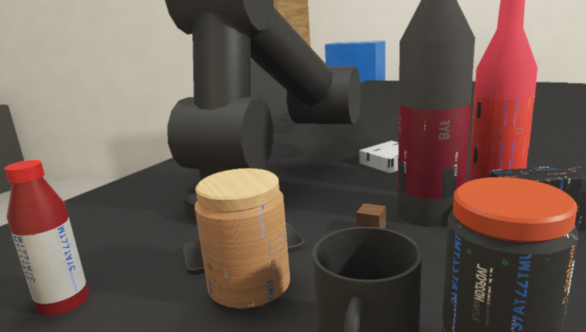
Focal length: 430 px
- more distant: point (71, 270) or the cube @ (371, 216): the cube @ (371, 216)
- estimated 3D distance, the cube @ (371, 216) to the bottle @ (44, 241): 35.8 cm
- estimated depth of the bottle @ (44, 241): 41.8 cm
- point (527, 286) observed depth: 25.0 cm
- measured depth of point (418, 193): 55.4 cm
